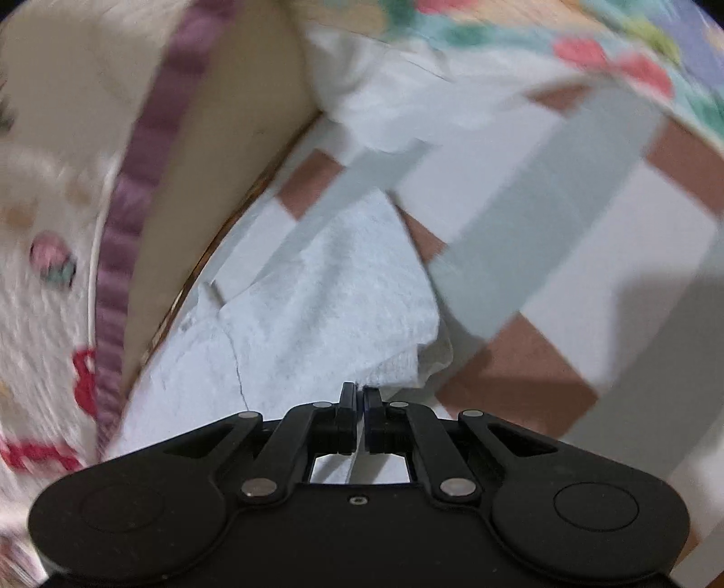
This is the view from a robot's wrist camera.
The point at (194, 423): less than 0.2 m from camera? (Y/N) N
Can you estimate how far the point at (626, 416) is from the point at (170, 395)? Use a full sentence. The point at (170, 395) and the point at (626, 416) are 0.455 m apart.
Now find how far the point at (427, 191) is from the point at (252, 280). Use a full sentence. distance from the point at (252, 280) to the point at (427, 191) is roughly 0.196 m
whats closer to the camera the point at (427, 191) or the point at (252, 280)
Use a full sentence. Between the point at (427, 191) and the point at (252, 280), the lens is nearest to the point at (427, 191).
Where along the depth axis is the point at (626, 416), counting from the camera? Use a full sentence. In this image, the depth of the point at (626, 416) is roughly 0.132 m.
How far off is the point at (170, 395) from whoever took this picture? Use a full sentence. The point at (170, 395) has a depth from the camera of 0.374 m.
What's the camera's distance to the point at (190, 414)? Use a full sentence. The point at (190, 414) lies at roughly 0.334 m from the camera.
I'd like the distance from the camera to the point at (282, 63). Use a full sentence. The estimated depth of the point at (282, 63) from the camera is 0.276 m.
